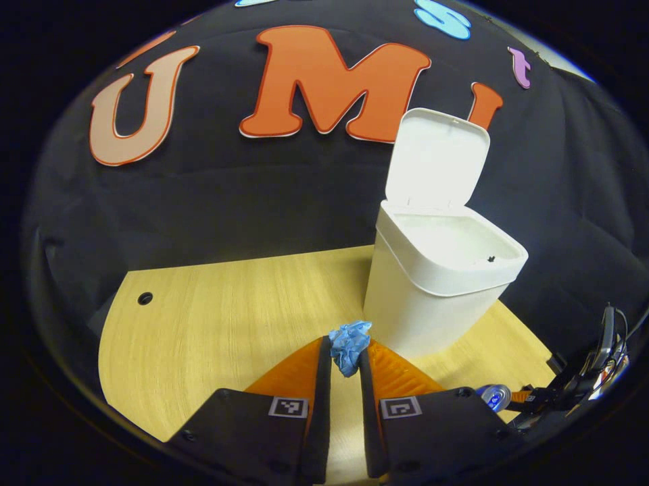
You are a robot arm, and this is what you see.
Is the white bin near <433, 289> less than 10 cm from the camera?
No.

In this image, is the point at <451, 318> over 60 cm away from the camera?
No.

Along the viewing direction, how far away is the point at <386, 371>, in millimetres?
96 mm.

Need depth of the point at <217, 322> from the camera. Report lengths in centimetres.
39.2 cm.

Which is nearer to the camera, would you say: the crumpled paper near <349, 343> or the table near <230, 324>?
The crumpled paper.

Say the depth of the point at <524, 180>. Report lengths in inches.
17.7 in.

